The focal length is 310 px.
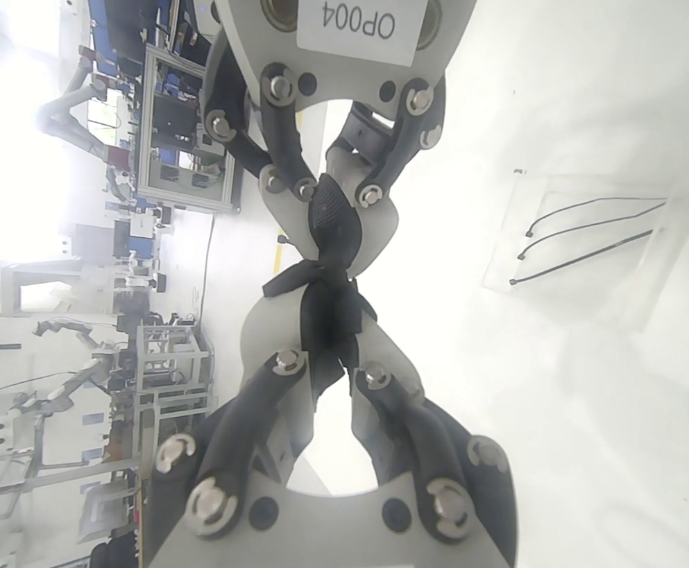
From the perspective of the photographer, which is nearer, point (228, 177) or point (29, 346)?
point (228, 177)

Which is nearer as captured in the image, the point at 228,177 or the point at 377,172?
the point at 377,172

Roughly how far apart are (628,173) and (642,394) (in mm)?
154

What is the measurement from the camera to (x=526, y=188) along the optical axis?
0.947 feet

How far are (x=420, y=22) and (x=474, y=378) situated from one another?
29.9 centimetres

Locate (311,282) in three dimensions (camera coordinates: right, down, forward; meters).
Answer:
(-0.014, 0.000, 0.125)

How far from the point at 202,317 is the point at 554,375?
185.48 inches

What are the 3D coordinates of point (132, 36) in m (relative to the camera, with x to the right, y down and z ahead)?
(-1.769, -2.048, 2.581)

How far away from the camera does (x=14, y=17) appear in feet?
13.40

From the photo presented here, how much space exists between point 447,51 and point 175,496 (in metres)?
0.14

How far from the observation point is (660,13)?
0.743 ft

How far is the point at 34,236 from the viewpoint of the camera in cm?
481.1

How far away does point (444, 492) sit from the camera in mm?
60

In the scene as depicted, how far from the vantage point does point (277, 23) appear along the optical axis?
8.2cm

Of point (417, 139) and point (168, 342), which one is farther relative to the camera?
point (168, 342)

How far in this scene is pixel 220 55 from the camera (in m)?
0.09

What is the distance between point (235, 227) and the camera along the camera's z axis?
3313 mm
